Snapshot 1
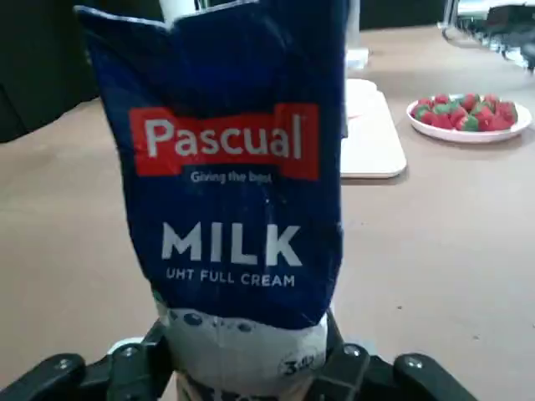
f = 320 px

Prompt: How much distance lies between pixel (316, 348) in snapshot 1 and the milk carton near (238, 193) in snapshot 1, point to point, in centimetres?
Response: About 5.2 centimeters apart.

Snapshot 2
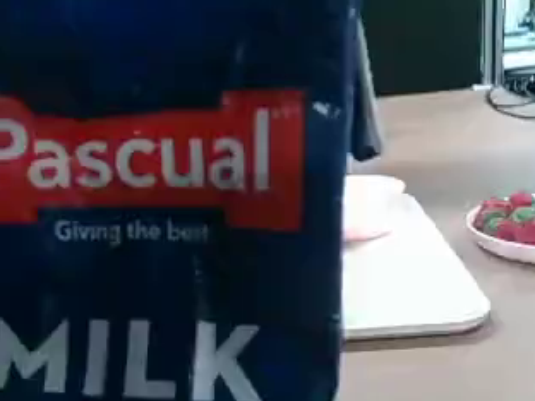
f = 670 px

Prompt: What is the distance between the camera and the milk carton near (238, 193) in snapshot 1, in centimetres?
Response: Roughly 8.2 centimeters from the viewpoint.

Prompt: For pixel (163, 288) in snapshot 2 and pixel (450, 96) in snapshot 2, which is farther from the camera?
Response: That would be pixel (450, 96) in snapshot 2.

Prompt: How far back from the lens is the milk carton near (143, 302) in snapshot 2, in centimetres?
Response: That's 8.4 centimeters.

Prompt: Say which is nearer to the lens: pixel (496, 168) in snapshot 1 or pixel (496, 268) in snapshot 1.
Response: pixel (496, 268) in snapshot 1

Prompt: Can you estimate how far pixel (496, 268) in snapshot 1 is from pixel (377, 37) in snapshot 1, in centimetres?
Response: Straight line: 133.8 centimeters.

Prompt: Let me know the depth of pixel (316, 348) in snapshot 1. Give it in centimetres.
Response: Roughly 9.4 centimeters.

